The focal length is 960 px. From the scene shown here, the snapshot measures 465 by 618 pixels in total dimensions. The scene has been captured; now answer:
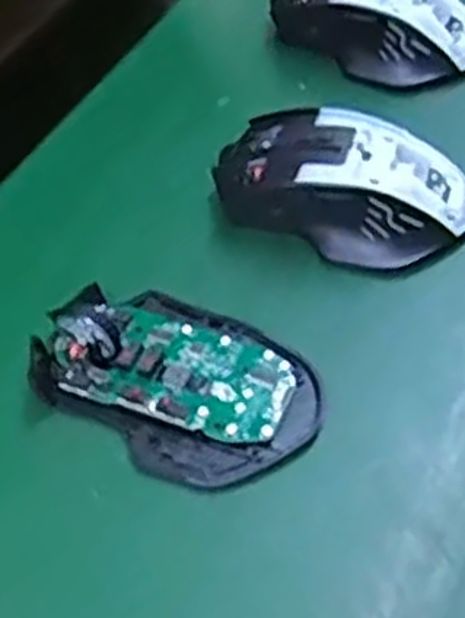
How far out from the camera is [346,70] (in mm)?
512

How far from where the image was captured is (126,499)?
0.365 m

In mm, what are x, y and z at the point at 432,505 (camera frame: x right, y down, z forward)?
(74, 72, 357)

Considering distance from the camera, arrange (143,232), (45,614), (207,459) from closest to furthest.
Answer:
(45,614)
(207,459)
(143,232)

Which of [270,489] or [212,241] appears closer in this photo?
[270,489]

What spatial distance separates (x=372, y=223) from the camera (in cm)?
41.6

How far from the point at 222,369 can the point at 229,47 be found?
0.740 ft

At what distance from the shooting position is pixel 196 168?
48.0 cm

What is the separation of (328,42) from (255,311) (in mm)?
176

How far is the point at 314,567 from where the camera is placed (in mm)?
336

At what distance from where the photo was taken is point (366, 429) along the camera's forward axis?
1.232 ft

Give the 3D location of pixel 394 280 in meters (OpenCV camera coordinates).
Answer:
(0.071, -0.013, 0.424)

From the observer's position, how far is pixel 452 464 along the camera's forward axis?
36.7cm

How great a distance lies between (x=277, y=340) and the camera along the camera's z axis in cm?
40.4

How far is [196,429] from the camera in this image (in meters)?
0.373

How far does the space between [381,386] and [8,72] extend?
32.6 cm

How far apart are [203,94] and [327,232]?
0.452 feet

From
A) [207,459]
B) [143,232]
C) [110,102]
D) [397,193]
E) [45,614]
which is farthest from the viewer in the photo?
[110,102]

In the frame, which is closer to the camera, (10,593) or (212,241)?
(10,593)

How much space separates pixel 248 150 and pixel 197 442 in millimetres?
142

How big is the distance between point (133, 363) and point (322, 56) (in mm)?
224

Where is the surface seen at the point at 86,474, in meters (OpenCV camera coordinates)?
(-0.056, 0.063, 0.374)

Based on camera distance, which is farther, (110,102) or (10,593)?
(110,102)
